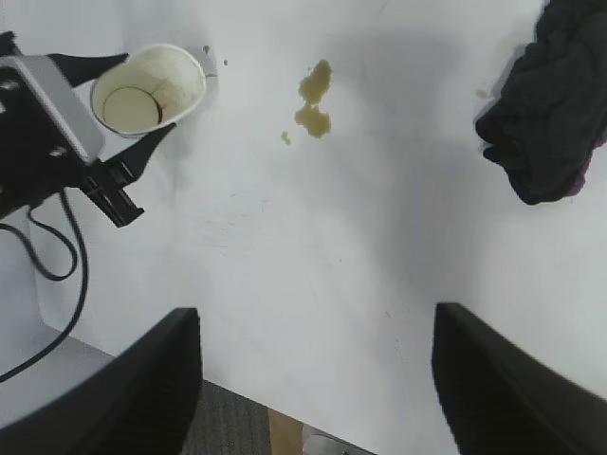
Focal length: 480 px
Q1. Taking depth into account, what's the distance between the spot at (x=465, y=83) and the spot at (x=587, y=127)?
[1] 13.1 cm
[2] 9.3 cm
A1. 2

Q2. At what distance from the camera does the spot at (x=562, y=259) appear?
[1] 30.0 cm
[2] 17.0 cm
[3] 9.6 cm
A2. 1

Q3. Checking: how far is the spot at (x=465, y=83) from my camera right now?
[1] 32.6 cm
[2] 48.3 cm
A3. 1

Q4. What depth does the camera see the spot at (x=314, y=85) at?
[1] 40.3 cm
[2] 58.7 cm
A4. 1

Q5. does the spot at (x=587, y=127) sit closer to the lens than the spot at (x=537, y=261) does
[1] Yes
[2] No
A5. 1

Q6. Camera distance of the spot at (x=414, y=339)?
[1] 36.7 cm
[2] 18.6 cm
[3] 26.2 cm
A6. 1

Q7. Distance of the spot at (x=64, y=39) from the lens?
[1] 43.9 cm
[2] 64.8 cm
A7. 2

